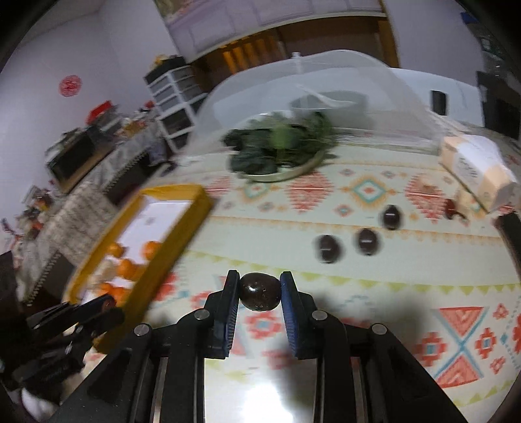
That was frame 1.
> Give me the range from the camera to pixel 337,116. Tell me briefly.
That's 32.3 cm.
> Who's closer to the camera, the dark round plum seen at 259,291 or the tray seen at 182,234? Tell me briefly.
Going with the dark round plum.
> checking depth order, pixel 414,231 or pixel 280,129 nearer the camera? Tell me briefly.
Pixel 414,231, by the look of it.
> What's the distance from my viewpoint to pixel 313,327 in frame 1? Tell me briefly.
7.2 cm from the camera.
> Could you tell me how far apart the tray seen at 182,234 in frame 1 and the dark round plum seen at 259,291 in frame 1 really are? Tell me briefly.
My estimate is 21.6 cm.
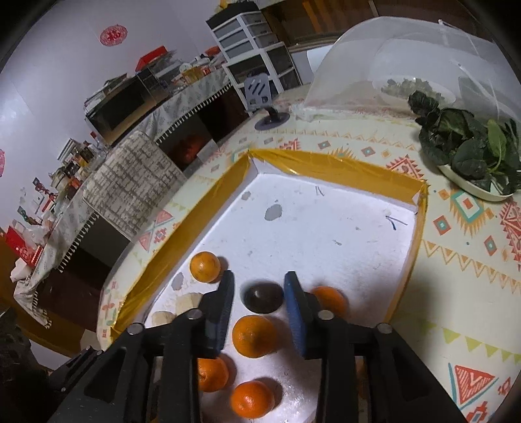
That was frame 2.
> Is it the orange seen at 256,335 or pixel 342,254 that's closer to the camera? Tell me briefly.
That would be the orange seen at 256,335.
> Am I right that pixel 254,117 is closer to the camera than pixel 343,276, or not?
nope
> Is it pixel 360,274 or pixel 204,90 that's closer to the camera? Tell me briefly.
Pixel 360,274 is closest.
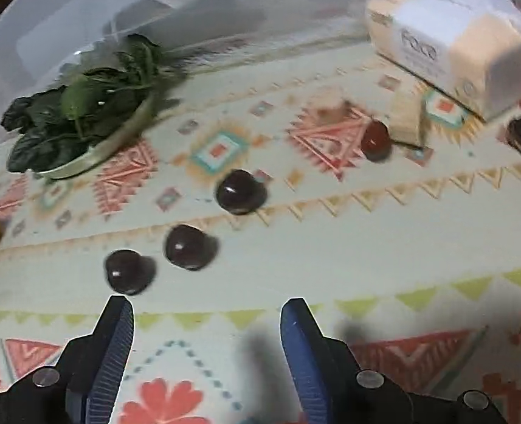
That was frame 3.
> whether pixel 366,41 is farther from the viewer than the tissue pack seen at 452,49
yep
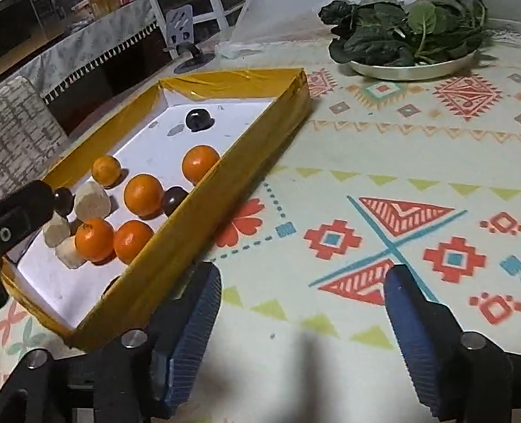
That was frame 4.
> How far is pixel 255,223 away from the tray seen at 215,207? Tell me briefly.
3.1 cm or so.
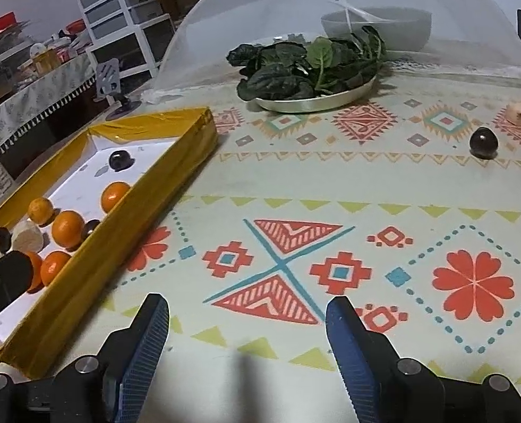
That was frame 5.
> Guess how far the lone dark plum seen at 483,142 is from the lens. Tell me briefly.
Approximately 23.0 cm.
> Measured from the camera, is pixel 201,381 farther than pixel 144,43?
nope
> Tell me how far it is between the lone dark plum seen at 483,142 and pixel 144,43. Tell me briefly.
About 149.6 cm apart.
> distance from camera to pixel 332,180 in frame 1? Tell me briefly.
Roughly 29.4 cm from the viewpoint.
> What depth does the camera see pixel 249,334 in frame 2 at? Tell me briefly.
Depth: 13.0 cm.
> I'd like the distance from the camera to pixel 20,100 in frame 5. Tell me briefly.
Somewhere near 110.9 cm.
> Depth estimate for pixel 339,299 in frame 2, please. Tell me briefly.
Estimated at 12.7 cm.
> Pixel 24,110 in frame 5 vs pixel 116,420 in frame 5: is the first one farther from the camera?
yep
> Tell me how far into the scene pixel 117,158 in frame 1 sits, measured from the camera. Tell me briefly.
About 114.1 cm.
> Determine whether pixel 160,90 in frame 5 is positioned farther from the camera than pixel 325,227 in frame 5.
yep
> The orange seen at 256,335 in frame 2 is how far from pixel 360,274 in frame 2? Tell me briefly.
Close to 9.9 cm.
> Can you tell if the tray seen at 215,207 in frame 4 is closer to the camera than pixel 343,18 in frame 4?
yep
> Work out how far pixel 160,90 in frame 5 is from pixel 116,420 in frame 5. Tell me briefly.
My estimate is 61.4 cm.
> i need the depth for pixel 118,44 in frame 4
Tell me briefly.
About 139.3 cm from the camera.
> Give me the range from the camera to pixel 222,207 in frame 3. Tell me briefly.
Estimated at 25.6 cm.
